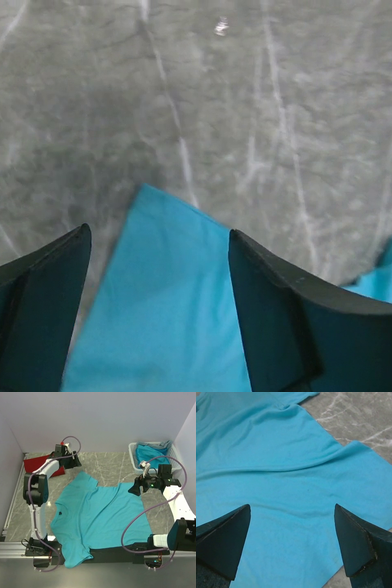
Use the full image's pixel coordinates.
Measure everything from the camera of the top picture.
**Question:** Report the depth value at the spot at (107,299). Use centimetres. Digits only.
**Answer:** 21.3

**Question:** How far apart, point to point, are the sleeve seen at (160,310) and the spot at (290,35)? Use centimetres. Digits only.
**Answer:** 24.1

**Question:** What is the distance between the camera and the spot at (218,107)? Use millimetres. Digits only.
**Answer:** 240

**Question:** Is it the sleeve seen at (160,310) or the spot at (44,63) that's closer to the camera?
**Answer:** spot at (44,63)

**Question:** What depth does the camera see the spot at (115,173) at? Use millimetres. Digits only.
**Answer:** 206

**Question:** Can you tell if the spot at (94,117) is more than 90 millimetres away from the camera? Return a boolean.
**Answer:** True

